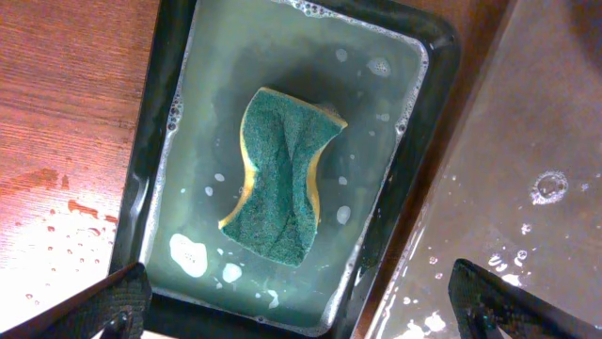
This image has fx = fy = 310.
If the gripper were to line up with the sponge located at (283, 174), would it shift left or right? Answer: left
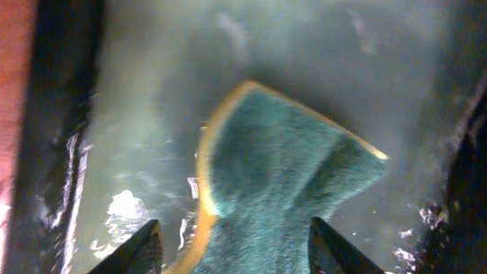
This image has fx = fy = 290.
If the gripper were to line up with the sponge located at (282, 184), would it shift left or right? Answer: right
